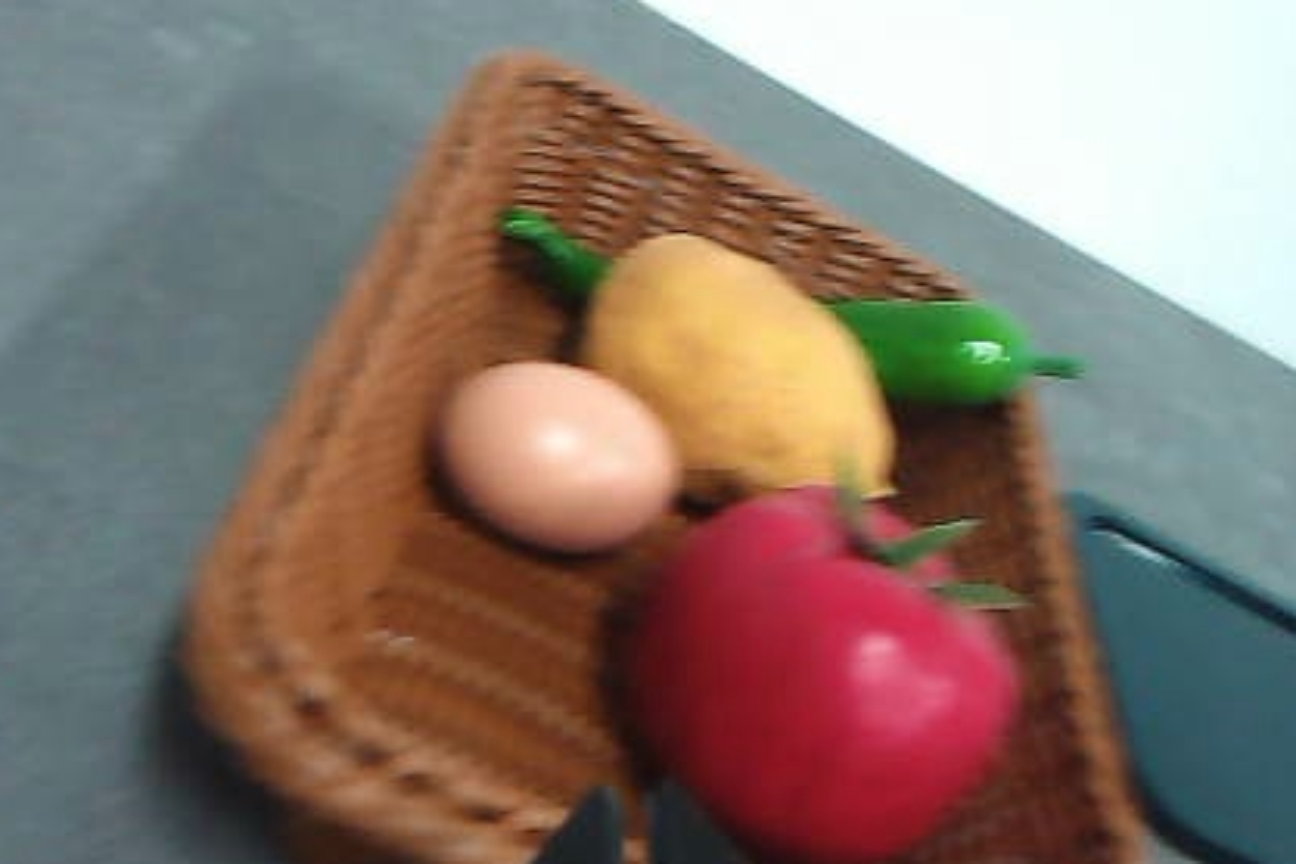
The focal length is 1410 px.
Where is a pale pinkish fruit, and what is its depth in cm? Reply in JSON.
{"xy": [554, 452], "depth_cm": 32.5}
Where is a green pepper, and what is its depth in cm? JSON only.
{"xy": [940, 343], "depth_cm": 41.8}
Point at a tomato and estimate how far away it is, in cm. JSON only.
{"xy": [822, 685], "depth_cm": 26.7}
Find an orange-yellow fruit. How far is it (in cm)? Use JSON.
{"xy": [744, 358], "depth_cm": 35.9}
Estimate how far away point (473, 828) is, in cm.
21.7
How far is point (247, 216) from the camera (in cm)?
41.0
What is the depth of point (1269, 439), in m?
0.721
